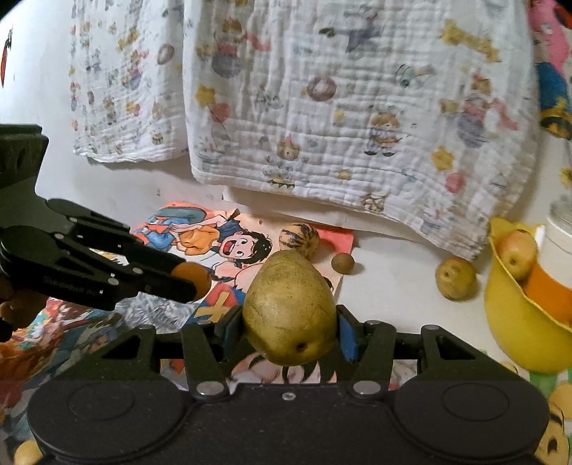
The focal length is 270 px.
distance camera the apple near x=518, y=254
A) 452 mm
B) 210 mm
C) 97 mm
B

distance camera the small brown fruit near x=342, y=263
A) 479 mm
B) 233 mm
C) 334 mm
C

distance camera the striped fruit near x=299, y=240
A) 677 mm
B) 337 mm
B

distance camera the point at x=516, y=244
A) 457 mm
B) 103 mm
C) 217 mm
C

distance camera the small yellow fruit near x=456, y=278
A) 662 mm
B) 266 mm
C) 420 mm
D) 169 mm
B

